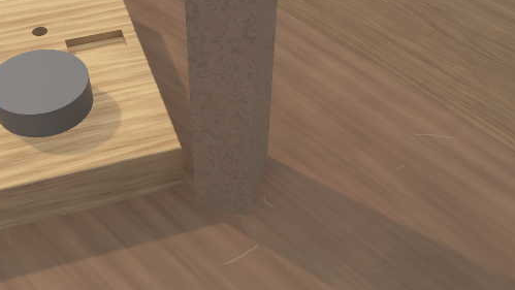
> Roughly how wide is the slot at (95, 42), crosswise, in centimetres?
1.3 cm
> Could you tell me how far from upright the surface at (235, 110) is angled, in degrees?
0°
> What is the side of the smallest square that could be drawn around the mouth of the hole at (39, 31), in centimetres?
0.8 cm
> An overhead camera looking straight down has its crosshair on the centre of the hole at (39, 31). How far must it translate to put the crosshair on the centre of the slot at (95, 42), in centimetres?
3.0 cm
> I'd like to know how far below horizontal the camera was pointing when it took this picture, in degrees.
46°
